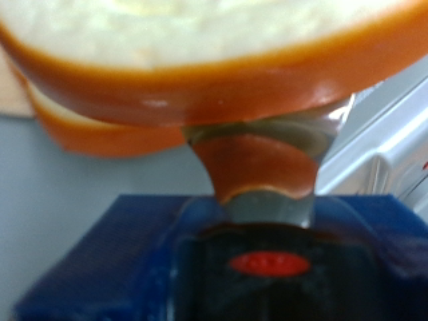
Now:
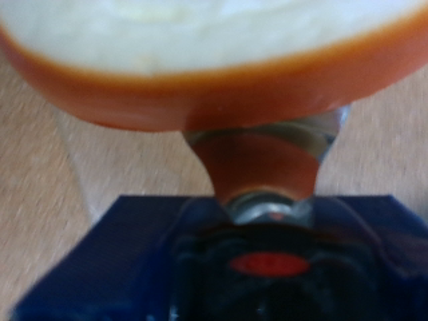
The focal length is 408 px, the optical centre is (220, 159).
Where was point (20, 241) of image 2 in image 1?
out of view
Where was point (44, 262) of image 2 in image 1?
out of view
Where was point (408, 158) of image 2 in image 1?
out of view
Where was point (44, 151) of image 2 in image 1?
out of view
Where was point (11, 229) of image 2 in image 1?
out of view
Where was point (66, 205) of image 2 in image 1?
out of view
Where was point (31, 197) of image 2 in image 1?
out of view
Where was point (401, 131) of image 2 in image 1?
out of view
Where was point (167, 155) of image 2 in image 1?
out of view
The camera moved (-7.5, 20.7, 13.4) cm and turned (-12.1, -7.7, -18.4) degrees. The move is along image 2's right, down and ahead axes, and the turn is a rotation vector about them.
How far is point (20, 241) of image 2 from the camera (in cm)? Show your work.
In image 1: out of view, so can't triangulate
Depth ~ 23.0 cm
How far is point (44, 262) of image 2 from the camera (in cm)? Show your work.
In image 1: out of view, so can't triangulate
Depth ~ 22.8 cm
